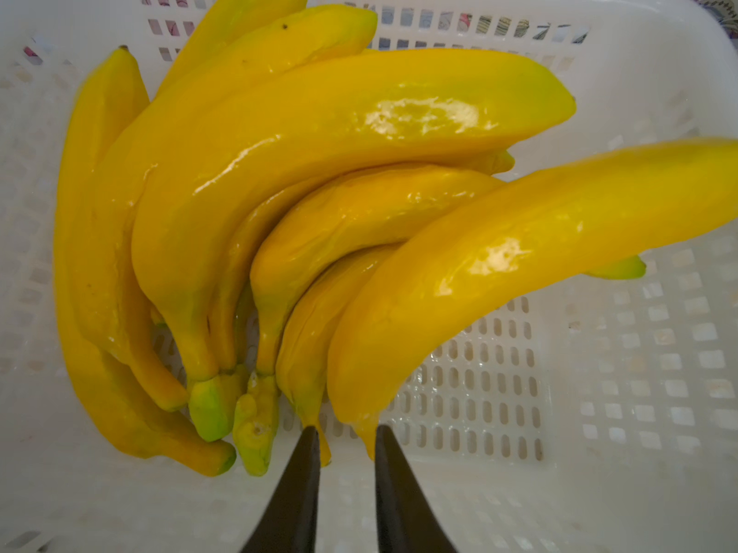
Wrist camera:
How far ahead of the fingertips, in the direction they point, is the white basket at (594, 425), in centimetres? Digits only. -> 4.8
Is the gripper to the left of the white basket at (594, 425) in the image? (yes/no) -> yes
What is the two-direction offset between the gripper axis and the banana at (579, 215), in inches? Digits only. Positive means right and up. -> 2.9, 2.2
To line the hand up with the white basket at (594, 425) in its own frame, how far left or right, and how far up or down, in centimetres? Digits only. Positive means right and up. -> 12.9, -5.4
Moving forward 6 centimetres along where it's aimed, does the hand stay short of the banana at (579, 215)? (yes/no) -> no
